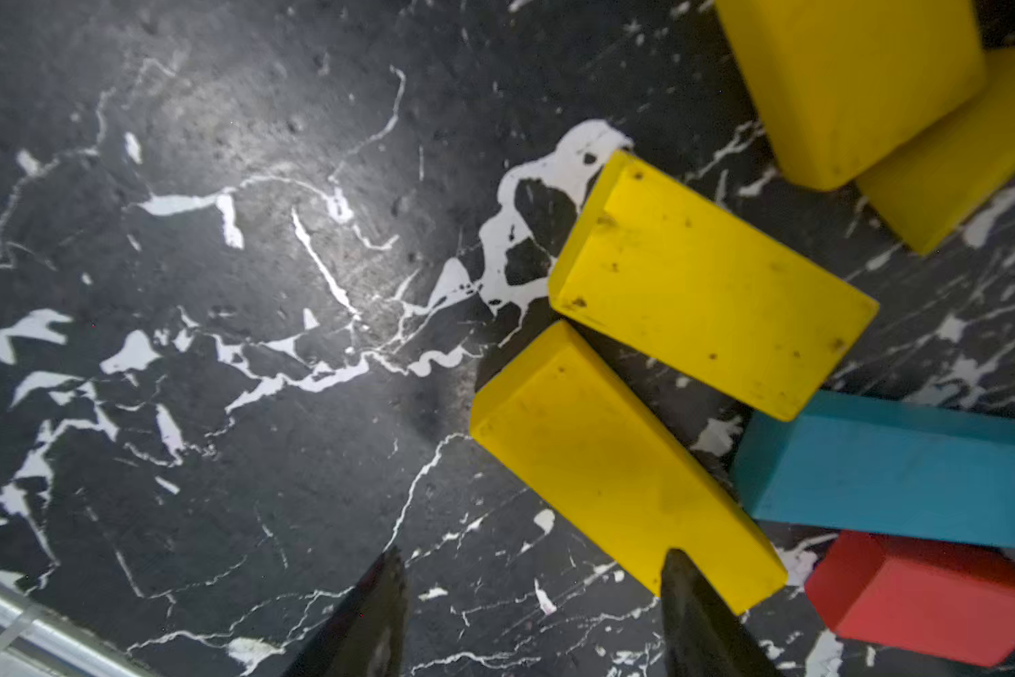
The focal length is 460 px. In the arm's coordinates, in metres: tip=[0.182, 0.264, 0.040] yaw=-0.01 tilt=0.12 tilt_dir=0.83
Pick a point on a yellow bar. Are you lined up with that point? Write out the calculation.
Yellow bar: at (607, 460)
Where the gripper would land: (530, 473)
Gap right in the picture ≈ 0.016 m
Gap up in the picture ≈ 0.017 m
Picture right, in the arm's axes = (cos(yaw), sin(yaw)) = (cos(-0.01), sin(-0.01)) = (1.000, -0.010)
Picture up, in the arm's axes = (-sin(yaw), cos(yaw)) = (0.010, 1.000)
Move = gap right × picture right + gap up × picture up = 0.016 × (1.000, -0.010) + 0.017 × (0.010, 1.000) = (0.016, 0.017) m
New position = tip + move = (0.182, 0.264) + (0.016, 0.017) = (0.198, 0.281) m
Length of the move = √(0.016² + 0.017²) = 0.023 m
Lined up (within 0.02 m)? 0.023 ≥ 0.02, so no
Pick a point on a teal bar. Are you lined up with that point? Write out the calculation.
Teal bar: at (925, 465)
Where the gripper would land: (530, 473)
Gap right in the picture ≈ 0.093 m
Gap up in the picture ≈ 0.013 m
Picture right, in the arm's axes = (cos(yaw), sin(yaw)) = (cos(-0.01), sin(-0.01)) = (1.000, -0.010)
Picture up, in the arm's axes = (-sin(yaw), cos(yaw)) = (0.010, 1.000)
Move = gap right × picture right + gap up × picture up = 0.093 × (1.000, -0.010) + 0.013 × (0.010, 1.000) = (0.093, 0.012) m
New position = tip + move = (0.182, 0.264) + (0.093, 0.012) = (0.275, 0.276) m
Length of the move = √(0.093² + 0.012²) = 0.094 m
Lined up (within 0.02 m)? 0.094 ≥ 0.02, so no
